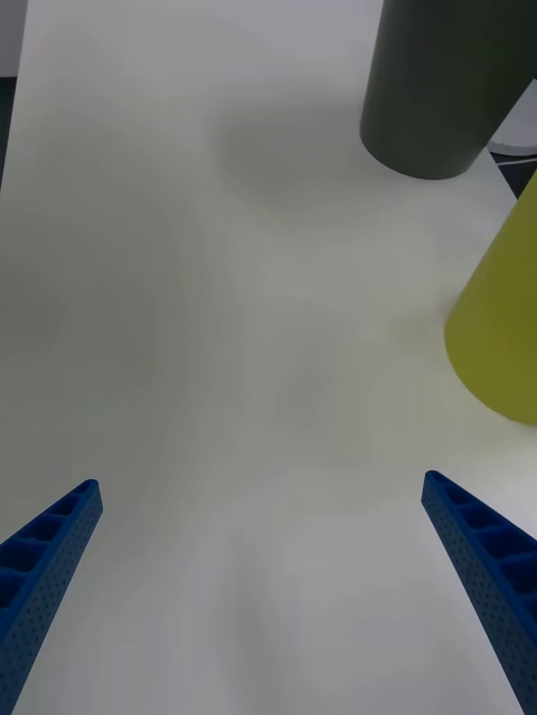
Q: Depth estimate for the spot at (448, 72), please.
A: 426mm
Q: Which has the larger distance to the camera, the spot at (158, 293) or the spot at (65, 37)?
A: The spot at (65, 37)
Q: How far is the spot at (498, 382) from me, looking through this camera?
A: 387mm
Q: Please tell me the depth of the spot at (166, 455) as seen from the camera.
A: 342mm
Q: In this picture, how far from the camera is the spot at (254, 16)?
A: 680mm
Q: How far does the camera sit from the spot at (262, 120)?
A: 564mm
